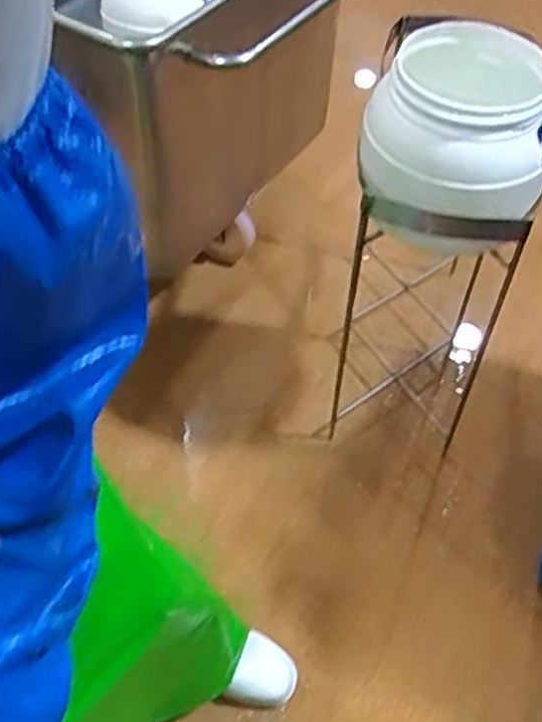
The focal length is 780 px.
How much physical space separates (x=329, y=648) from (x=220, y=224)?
3.116 feet

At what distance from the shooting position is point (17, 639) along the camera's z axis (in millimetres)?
400

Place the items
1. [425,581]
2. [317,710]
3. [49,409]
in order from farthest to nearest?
1. [425,581]
2. [317,710]
3. [49,409]

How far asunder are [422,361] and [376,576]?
47.6 centimetres

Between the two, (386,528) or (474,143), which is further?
(386,528)

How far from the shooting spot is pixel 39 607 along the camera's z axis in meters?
0.41

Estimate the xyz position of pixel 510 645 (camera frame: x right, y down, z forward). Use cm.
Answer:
(39.3, 46.7, 125.5)

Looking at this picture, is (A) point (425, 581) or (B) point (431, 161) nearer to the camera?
(B) point (431, 161)

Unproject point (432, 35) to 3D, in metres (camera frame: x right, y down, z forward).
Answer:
(0.228, -0.461, 1.080)

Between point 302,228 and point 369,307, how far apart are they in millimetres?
322

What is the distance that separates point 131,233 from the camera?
14.13 inches

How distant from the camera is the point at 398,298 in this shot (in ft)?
5.64

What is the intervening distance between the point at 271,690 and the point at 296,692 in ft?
0.17

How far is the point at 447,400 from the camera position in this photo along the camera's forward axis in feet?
5.09

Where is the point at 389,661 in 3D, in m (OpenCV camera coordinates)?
(0.190, 0.481, 1.238)

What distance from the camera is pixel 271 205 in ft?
6.46

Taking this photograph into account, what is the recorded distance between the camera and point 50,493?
392 millimetres

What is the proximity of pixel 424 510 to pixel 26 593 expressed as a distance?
1.10 metres

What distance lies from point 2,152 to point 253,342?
4.361 ft

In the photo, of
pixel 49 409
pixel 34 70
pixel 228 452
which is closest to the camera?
pixel 34 70

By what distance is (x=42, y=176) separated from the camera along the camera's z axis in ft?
0.97

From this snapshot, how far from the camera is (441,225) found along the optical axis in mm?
1046

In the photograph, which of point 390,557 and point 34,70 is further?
point 390,557
